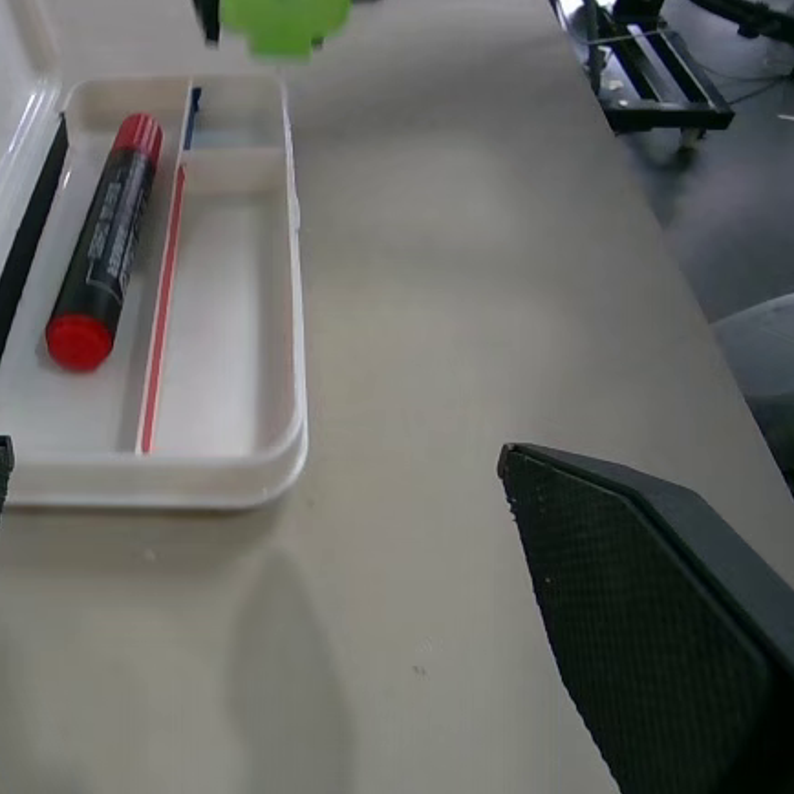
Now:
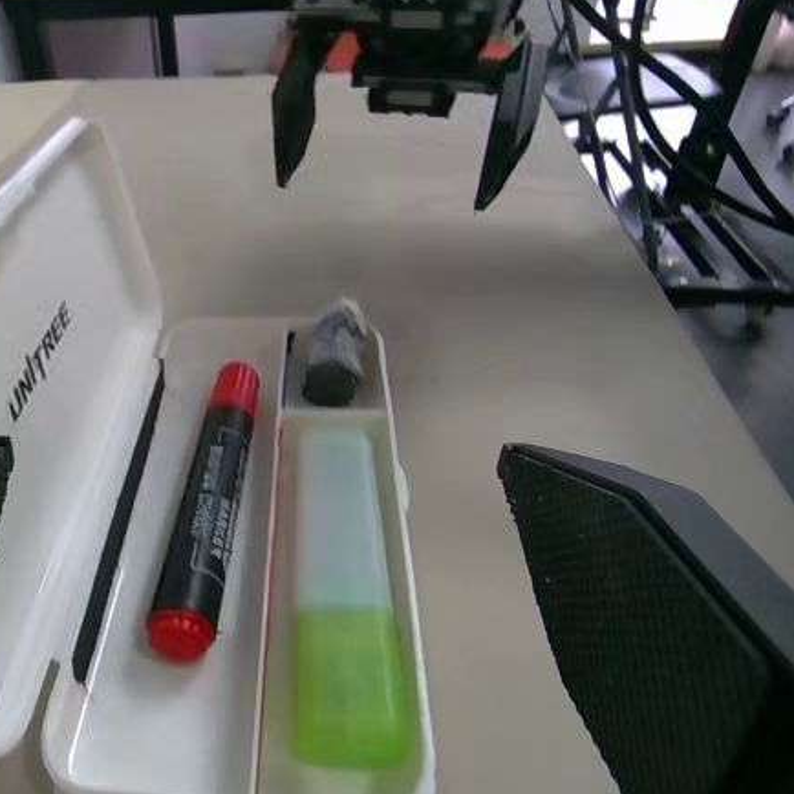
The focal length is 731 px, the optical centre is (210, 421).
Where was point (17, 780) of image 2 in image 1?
out of view
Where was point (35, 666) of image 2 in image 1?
out of view
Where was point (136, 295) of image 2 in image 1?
[32, 47]
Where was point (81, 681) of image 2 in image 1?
out of view
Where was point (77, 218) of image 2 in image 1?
out of view
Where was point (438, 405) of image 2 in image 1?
[337, 154]
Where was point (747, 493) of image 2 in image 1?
[614, 219]
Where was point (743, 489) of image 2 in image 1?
[612, 217]
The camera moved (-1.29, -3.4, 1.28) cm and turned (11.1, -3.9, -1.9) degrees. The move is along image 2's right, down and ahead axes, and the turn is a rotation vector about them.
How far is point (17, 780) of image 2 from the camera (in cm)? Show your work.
Same point in image 1: out of view, so can't triangulate
Depth ≈ 15.2 cm
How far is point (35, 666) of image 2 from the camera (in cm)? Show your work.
Same point in image 1: out of view, so can't triangulate
Depth ≈ 15.1 cm
